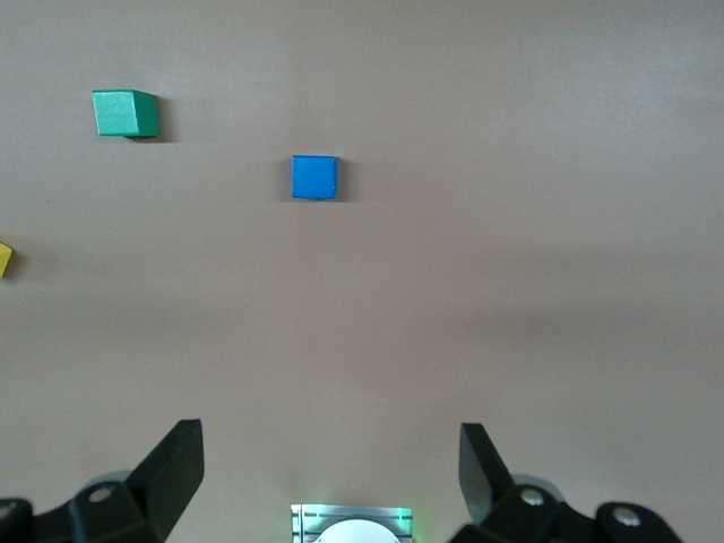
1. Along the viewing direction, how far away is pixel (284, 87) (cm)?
53.3 cm
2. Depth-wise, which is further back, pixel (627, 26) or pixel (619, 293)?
pixel (619, 293)
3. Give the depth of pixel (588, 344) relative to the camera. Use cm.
61.4 cm
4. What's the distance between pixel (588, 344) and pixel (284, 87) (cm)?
53.4 cm
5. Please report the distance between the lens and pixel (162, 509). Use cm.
12.0 cm
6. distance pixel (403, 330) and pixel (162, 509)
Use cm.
50.7 cm
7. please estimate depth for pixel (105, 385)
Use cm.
64.9 cm
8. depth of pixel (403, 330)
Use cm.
61.5 cm
